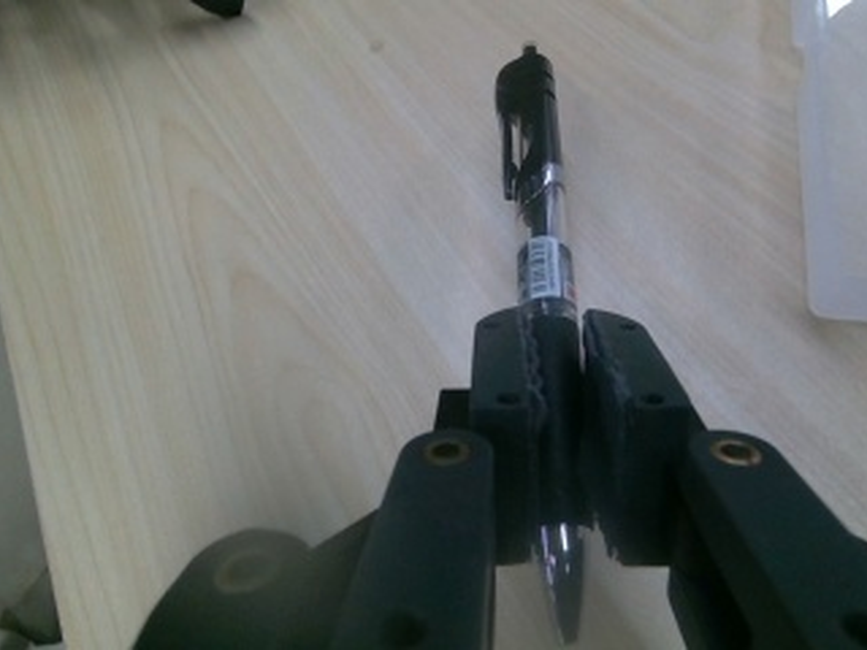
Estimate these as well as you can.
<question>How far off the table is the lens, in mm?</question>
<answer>The camera is at 134 mm.</answer>
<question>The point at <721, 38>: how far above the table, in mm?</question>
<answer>Its height is 0 mm.</answer>
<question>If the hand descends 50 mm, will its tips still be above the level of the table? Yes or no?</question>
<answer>no</answer>
